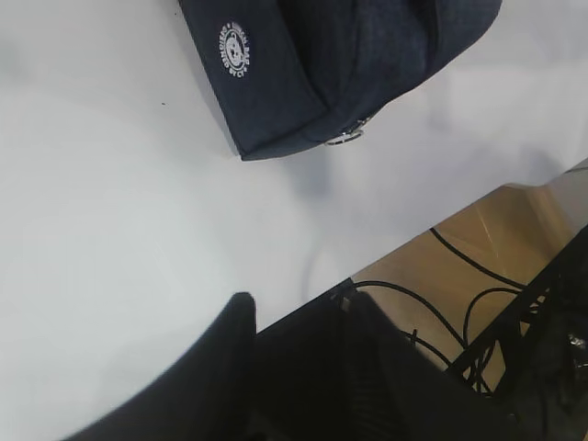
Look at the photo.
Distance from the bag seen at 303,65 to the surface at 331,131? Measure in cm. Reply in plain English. The direct distance between the surface at 331,131 and the bag seen at 303,65 works out to 4.1cm.
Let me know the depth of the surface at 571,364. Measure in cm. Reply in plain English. The distance between the lens and the surface at 571,364 is 43.3cm.
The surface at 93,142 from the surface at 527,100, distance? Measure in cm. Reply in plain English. The straight-line distance between the surface at 93,142 and the surface at 527,100 is 42.0cm.
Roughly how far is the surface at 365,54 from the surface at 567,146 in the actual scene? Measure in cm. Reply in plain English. Between the surface at 365,54 and the surface at 567,146, the distance is 37.8cm.
